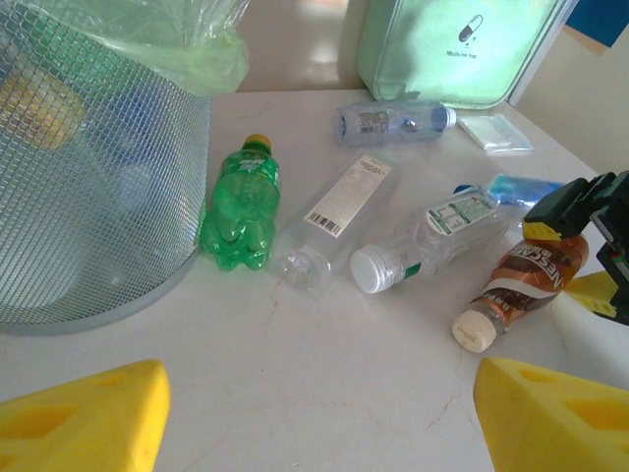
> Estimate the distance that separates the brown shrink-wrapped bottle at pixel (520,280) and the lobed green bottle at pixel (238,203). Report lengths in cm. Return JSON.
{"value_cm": 24.9}
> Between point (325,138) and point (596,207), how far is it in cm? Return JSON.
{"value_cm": 31.6}
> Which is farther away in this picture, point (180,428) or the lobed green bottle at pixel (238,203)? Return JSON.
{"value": "lobed green bottle at pixel (238,203)"}
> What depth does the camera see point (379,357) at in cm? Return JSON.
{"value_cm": 30.9}
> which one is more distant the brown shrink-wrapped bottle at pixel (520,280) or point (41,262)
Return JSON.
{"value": "brown shrink-wrapped bottle at pixel (520,280)"}
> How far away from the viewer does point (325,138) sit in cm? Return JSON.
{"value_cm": 51.3}
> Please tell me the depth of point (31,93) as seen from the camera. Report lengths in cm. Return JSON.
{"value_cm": 15.3}
